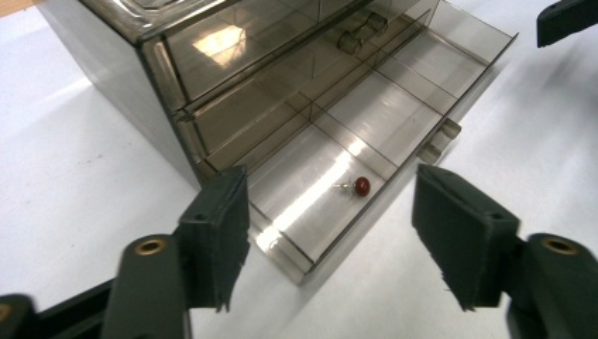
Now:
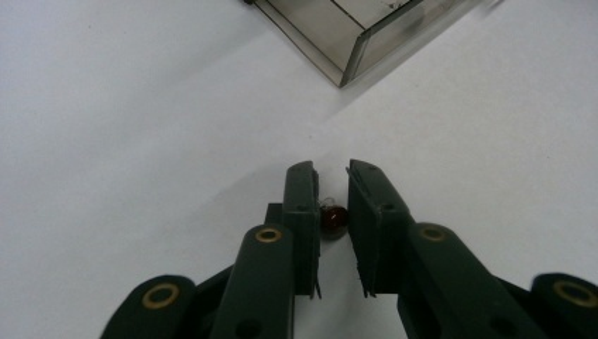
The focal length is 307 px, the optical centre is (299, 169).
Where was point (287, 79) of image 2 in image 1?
[251, 282]
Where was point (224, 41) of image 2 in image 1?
hidden
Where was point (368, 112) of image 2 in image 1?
[326, 308]
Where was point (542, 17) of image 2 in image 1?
[473, 178]
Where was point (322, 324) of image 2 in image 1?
out of view
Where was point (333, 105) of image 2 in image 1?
[294, 304]
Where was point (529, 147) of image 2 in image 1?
[475, 326]
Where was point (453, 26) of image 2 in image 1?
[397, 199]
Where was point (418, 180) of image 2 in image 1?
out of view
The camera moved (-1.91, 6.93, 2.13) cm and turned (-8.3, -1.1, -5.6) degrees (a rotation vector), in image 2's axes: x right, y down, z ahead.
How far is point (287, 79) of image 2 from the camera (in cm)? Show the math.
Match in image 1: (251, 282)
Lens distortion: small
Without the rotation = (251, 282) rotated by (8.3, 1.1, 5.6) degrees = (251, 229)
Parallax in y = 229 − 79 = 150 px
Pixels from centre = 229 − 169 = 60 px
Depth = (focal length × move down − pixels from centre × move ahead) / parallax = (307 × 6.93 − 60 × 2.13) / 150 = (2127.51 − 127.8) / 150 = 1999.71 / 150 = 13.3 cm
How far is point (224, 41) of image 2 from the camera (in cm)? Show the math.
Match in image 1: hidden, so can't triangulate
Depth ≈ 14.0 cm
